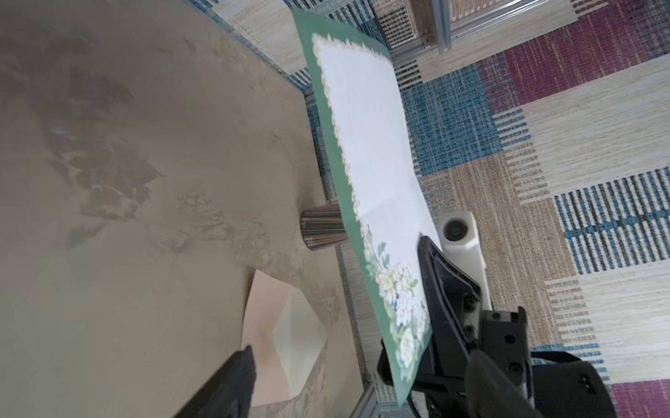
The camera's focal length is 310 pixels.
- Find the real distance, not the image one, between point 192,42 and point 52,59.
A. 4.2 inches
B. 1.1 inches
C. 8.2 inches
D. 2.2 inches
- C
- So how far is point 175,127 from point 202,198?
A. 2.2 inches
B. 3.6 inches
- B
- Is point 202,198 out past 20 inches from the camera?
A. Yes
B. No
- B
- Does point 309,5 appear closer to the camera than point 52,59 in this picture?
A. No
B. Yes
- A
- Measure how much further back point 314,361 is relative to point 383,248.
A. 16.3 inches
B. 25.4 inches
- A
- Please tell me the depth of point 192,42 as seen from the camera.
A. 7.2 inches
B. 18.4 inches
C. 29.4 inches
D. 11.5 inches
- B
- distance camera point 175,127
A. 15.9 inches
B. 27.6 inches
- A
